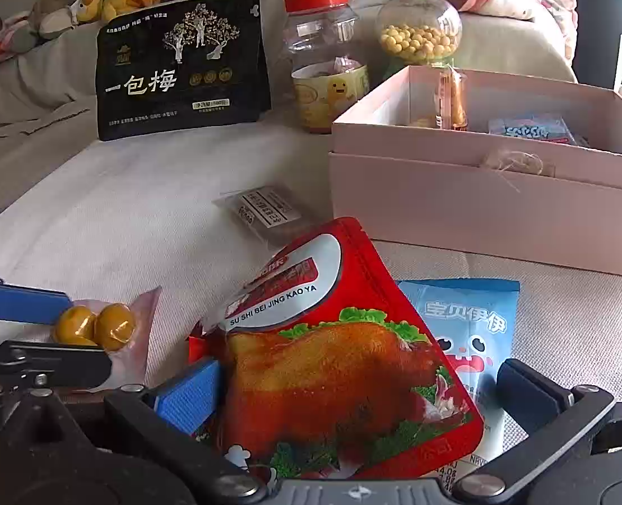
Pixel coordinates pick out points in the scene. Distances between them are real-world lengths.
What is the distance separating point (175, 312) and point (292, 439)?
13.1 centimetres

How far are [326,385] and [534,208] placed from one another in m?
0.147

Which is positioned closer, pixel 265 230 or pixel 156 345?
pixel 156 345

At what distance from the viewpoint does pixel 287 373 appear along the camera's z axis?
0.111m

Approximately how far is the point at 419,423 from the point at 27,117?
164.8 centimetres

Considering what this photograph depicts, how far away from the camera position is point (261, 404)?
0.105 meters

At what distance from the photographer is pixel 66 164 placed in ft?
1.527

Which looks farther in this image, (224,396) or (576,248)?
(576,248)

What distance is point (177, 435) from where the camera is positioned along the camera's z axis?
0.071 metres

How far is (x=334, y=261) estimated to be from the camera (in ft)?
0.449

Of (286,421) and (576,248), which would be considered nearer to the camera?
(286,421)

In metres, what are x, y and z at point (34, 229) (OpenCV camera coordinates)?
(-0.253, -0.022, 0.321)

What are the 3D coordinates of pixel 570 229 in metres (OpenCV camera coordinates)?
(0.132, -0.013, 0.185)

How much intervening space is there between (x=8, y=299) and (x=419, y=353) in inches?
7.83

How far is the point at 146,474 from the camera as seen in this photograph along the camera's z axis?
2.20 inches

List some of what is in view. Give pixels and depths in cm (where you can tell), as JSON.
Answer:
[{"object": "light blue packet", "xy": [467, 328]}, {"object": "red roast-duck pouch", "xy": [338, 362], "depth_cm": 11.0}, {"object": "open pink box", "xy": [495, 216], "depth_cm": 20.0}]

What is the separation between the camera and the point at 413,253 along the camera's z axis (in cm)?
22.6

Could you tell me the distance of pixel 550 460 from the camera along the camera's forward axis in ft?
0.184
